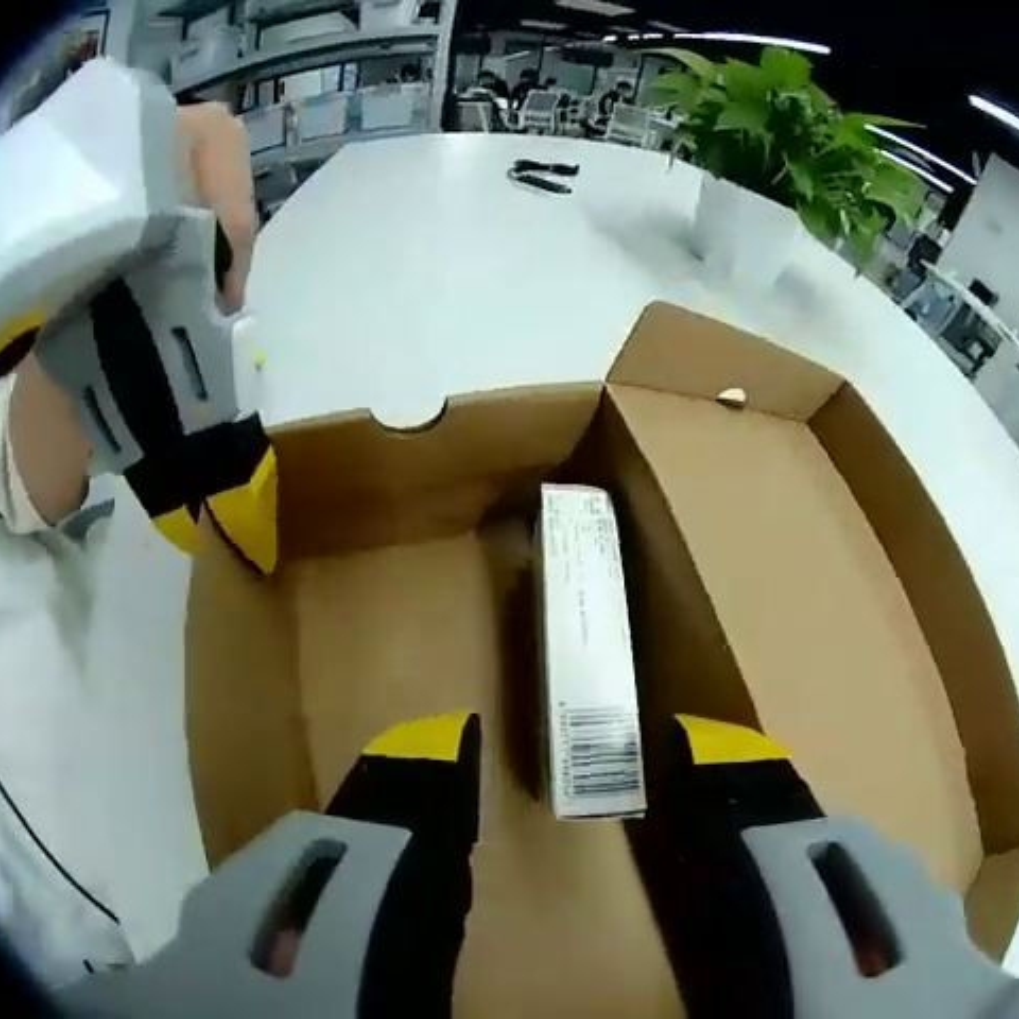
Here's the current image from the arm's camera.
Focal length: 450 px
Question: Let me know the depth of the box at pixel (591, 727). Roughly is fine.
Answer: About 12 cm from the camera.

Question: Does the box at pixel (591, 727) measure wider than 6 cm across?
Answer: No.

